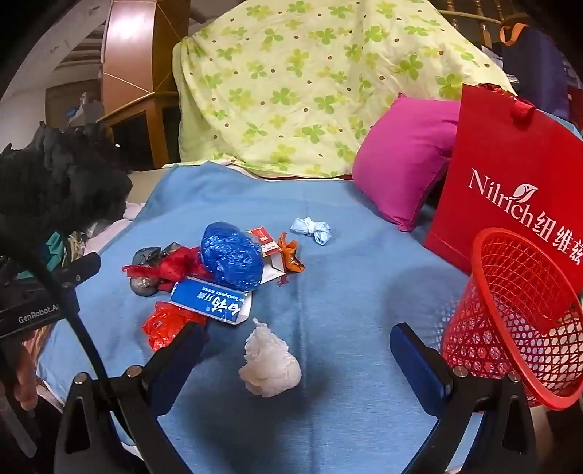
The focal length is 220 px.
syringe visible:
nope
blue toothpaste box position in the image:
211,303
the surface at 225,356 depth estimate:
236 mm
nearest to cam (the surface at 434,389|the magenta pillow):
the surface at 434,389
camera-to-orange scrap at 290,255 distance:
322 mm
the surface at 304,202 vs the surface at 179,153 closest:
the surface at 304,202
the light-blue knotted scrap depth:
416 mm
